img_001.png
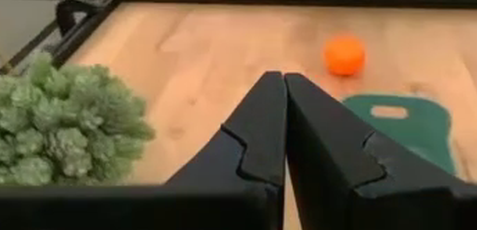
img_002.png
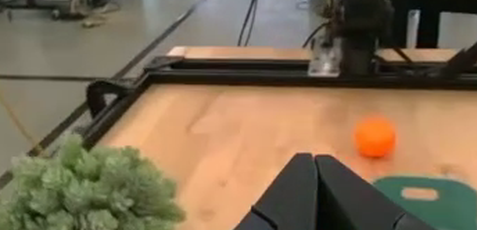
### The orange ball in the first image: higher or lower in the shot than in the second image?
higher

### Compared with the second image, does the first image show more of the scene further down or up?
down

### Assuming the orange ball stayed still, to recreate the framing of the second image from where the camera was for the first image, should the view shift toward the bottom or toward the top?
toward the top

